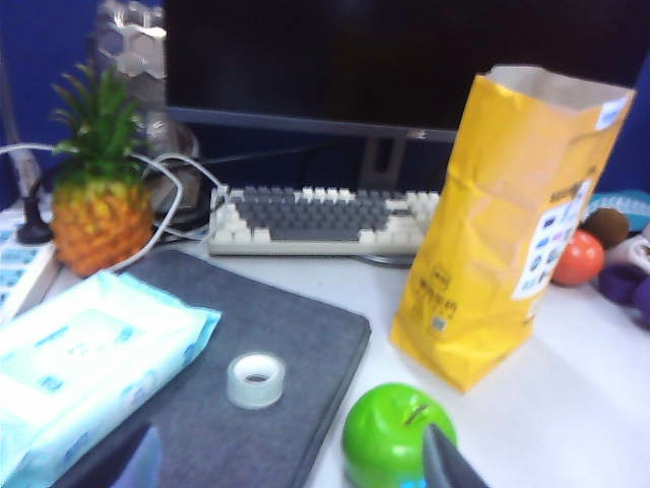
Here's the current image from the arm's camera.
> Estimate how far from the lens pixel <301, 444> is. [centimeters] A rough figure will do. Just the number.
34
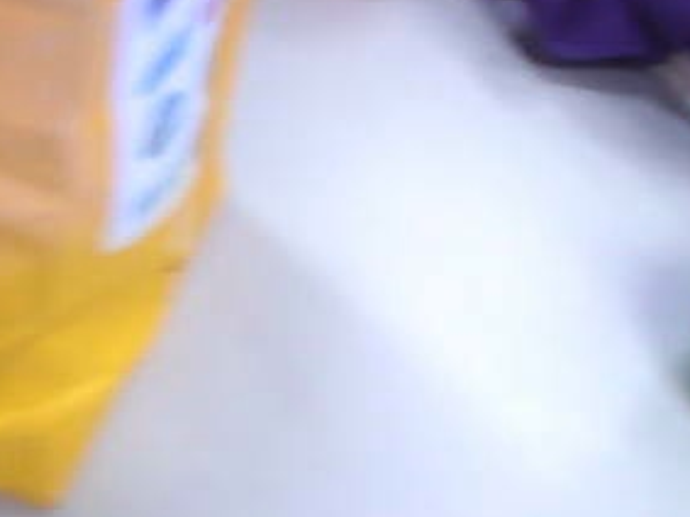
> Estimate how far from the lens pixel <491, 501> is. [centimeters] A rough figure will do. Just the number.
38
